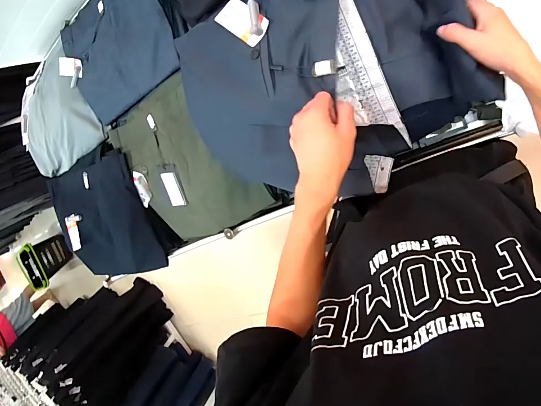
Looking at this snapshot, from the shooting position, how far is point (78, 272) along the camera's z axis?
2438mm

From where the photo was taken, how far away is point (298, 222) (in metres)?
0.415

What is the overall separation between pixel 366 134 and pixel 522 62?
242mm

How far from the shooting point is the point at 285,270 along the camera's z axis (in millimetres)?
417

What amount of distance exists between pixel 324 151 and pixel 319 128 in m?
0.030

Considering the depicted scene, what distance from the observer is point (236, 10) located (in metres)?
0.459

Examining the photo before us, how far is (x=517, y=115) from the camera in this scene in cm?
42.4

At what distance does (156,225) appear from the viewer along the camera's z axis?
0.802 m

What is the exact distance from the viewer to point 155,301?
6.676ft

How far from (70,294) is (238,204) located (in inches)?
102.97

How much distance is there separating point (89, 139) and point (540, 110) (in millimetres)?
909

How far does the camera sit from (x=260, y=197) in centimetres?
66.0

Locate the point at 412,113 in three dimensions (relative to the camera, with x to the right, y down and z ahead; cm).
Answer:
(19.0, -12.4, 43.2)

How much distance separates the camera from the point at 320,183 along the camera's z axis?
39.9 cm

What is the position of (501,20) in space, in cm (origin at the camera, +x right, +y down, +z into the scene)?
(22.7, -20.0, 26.7)

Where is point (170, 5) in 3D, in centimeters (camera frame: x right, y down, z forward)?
(-22.5, -37.4, 58.7)
